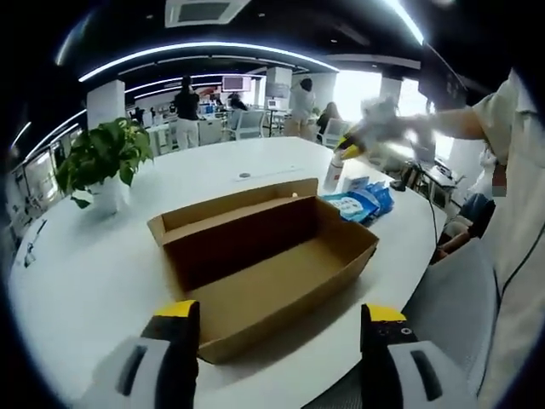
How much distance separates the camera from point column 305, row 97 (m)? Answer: 2.73 m
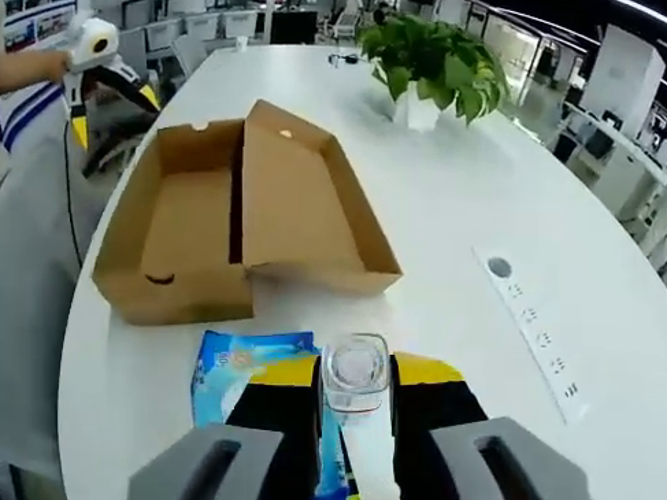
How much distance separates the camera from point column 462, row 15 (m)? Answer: 4.25 m
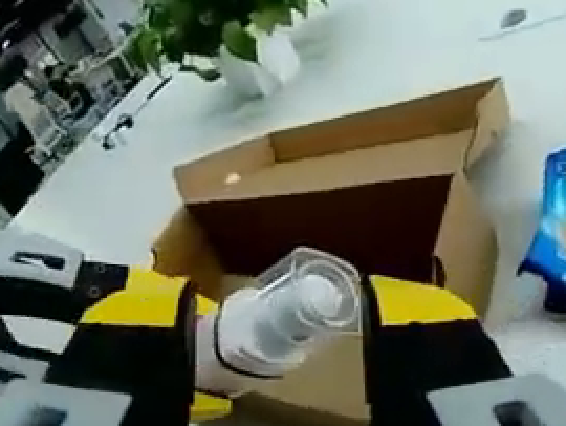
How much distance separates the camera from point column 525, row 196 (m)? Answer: 0.31 m
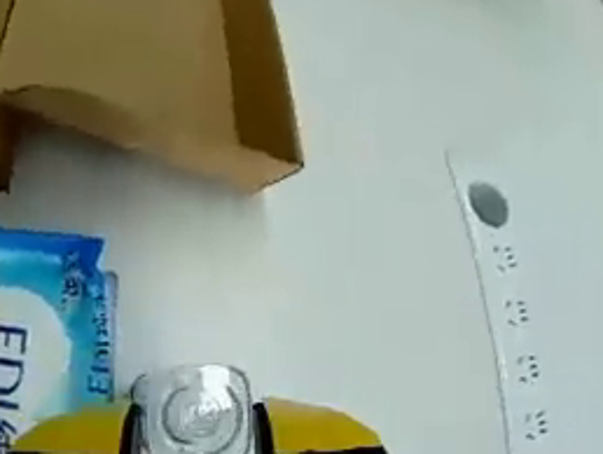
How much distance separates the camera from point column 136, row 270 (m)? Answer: 0.25 m
